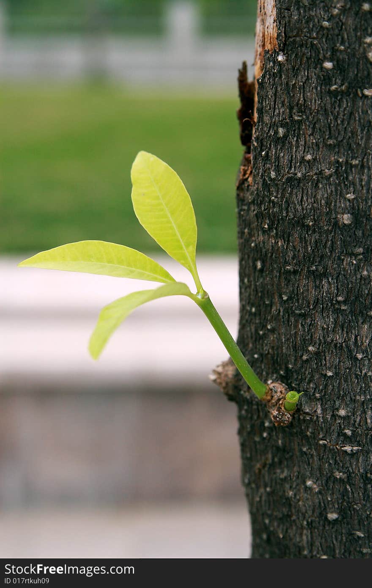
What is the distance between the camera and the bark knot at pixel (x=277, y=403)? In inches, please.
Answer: 15.4 in.
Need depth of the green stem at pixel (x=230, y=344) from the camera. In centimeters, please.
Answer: 37.0 cm.
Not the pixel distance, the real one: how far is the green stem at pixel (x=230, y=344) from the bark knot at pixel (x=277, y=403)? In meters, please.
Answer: 0.039 m.
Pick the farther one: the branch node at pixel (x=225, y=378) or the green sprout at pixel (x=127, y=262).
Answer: The branch node.
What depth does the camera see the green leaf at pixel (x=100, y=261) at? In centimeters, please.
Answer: 35.6 cm.
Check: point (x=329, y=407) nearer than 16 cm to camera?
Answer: No.
